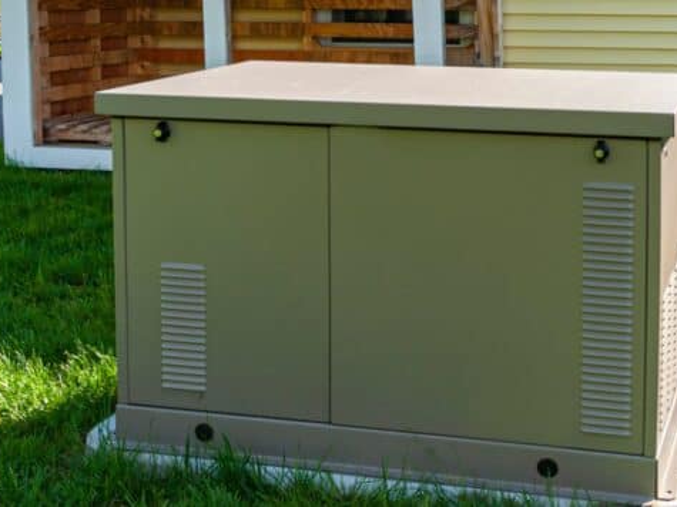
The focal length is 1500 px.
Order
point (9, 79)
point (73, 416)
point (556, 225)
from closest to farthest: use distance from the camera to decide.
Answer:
point (556, 225)
point (73, 416)
point (9, 79)

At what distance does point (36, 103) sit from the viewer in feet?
31.5

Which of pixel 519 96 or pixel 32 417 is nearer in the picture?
pixel 519 96

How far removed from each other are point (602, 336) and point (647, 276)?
0.18 metres

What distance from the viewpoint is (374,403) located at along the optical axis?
3.62 meters

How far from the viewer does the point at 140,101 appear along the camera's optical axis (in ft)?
11.9

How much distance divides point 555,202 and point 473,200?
19 cm

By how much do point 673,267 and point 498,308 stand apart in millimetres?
501

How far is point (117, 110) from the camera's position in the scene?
11.9 feet

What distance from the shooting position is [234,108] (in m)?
3.56

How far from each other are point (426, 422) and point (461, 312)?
0.29 m

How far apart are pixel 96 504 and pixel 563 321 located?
1208 millimetres

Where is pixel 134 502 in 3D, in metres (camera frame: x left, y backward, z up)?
(0.49, -3.60, -0.60)

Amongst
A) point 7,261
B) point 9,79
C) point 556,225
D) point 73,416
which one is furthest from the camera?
point 9,79

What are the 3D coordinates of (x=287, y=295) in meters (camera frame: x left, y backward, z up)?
(0.12, -3.62, -0.10)

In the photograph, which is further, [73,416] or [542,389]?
[73,416]

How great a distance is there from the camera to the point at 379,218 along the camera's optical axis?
3521 millimetres

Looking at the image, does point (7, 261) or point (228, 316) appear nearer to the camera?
point (228, 316)

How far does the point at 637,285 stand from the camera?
132 inches

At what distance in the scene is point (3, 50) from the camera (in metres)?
9.48

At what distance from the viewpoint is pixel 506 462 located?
3544 millimetres

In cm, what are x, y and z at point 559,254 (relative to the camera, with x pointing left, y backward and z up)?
(-50, -340, 0)

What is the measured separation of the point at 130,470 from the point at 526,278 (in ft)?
3.63
